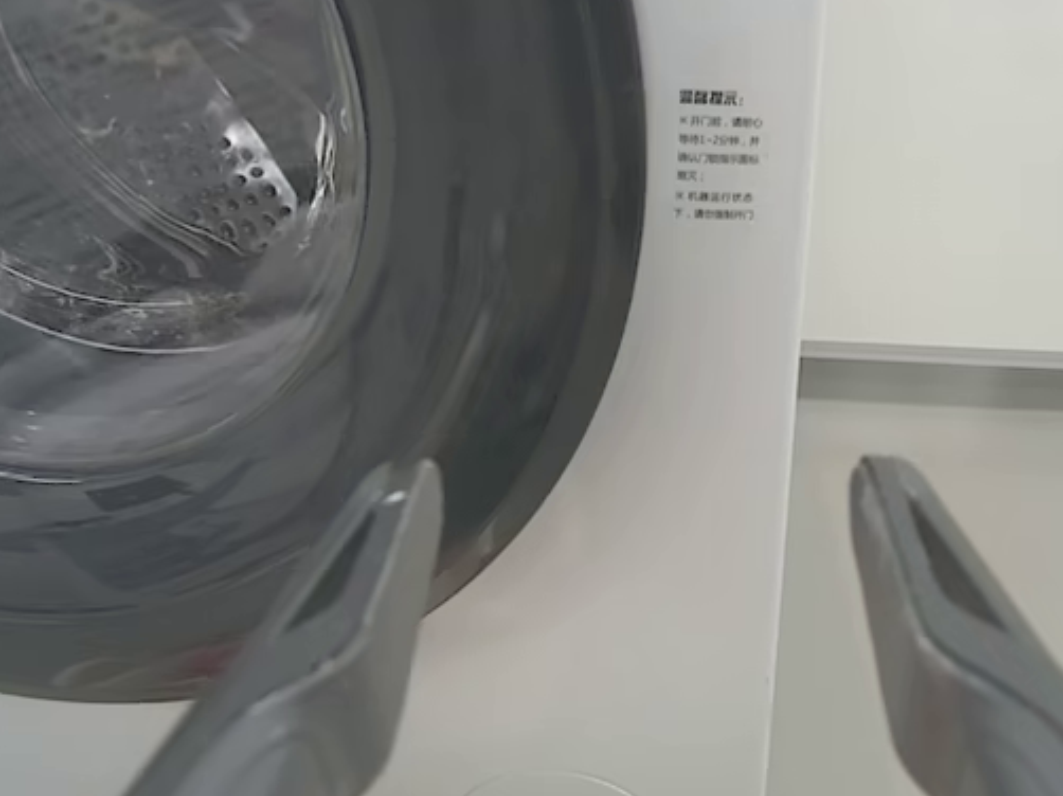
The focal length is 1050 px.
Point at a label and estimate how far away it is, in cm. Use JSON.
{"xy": [725, 132], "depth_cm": 35.8}
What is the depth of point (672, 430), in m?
0.418
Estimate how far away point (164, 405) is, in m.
0.419
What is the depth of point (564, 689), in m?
0.488
